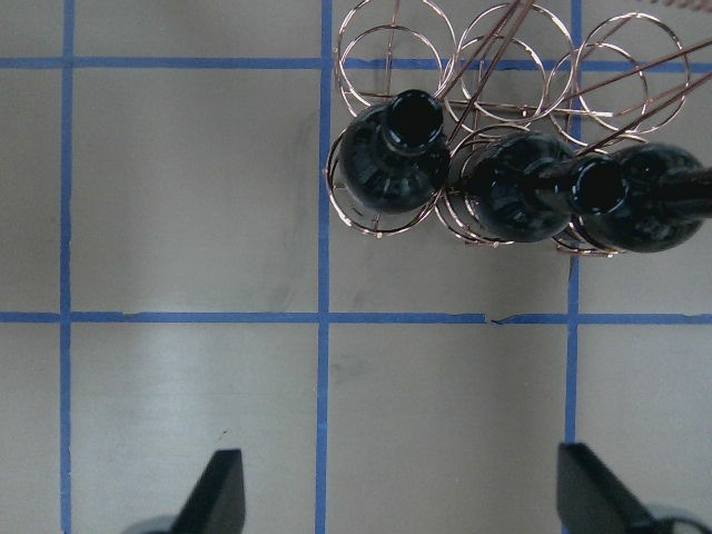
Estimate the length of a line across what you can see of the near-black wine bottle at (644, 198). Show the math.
True size ≈ 6.8 cm
Edges: (644, 145), (644, 251)
Size in pixels = 251 − 145 = 106 px
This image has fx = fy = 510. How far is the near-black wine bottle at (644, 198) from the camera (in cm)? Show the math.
Distance from the camera = focal length × true size / size in pixels = 510 × 6.8 / 106 = 32.7 cm
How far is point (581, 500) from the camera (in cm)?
13.0
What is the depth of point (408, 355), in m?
0.49
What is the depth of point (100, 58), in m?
0.48
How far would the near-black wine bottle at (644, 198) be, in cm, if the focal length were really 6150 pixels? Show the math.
Distance from the camera = focal length × true size / size in pixels = 6150 × 6.8 / 106 = 394.5 cm
